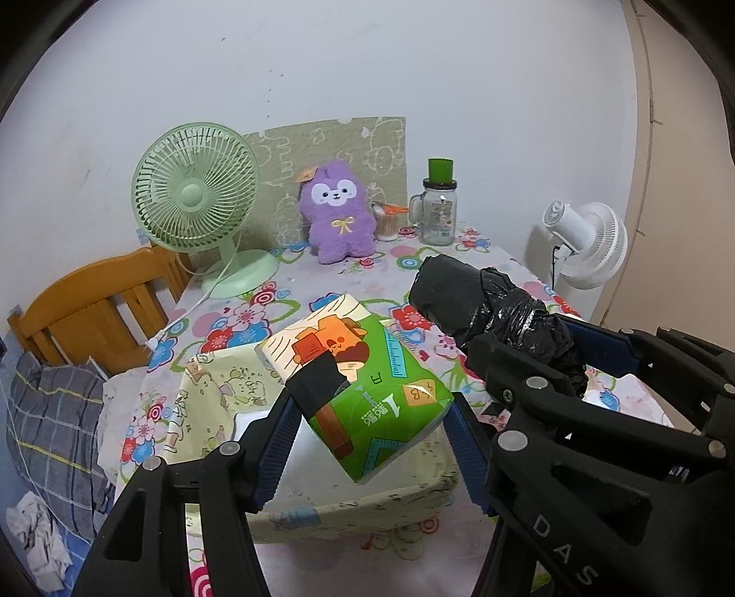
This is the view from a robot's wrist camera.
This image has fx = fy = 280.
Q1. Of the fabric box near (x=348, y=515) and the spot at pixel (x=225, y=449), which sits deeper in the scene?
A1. The fabric box near (x=348, y=515), by depth.

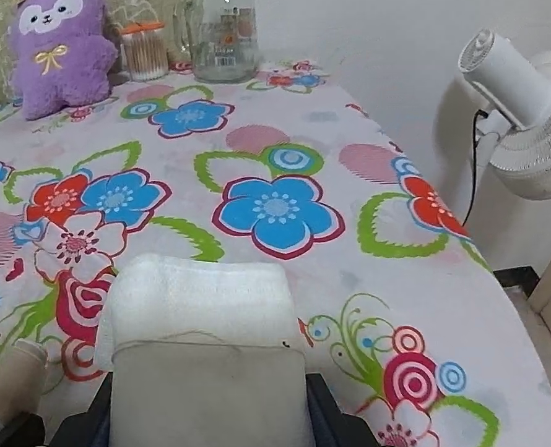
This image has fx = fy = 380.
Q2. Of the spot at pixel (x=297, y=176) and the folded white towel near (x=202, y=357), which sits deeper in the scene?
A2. The spot at pixel (x=297, y=176), by depth.

